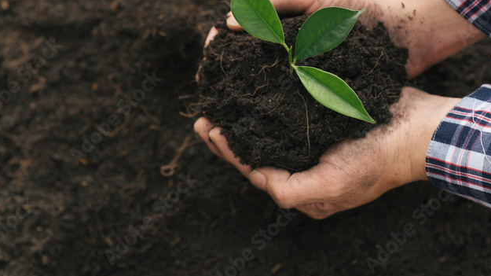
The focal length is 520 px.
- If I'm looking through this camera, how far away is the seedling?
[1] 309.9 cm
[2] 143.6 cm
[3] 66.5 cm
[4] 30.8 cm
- [4]
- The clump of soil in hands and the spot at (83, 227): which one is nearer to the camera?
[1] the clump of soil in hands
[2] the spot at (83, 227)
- [1]
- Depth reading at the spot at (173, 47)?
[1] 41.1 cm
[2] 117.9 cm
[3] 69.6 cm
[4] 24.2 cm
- [1]
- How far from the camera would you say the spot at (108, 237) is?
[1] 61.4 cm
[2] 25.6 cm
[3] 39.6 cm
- [3]
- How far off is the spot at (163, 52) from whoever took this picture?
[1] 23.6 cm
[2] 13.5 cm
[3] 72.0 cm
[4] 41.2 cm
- [4]
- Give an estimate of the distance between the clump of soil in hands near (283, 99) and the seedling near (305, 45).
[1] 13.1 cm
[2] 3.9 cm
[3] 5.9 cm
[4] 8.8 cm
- [2]
